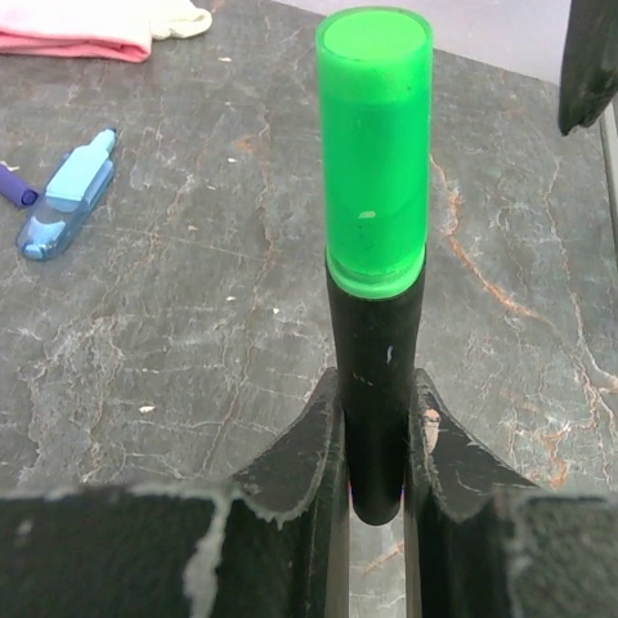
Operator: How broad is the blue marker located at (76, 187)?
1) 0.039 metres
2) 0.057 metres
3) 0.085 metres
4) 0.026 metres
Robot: 4)
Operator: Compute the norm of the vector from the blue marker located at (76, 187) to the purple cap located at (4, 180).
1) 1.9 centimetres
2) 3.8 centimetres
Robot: 2)
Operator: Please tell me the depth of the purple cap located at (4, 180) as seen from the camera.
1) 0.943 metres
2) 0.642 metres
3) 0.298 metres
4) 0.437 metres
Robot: 3)
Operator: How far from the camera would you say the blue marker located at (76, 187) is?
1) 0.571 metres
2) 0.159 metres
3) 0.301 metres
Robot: 3)
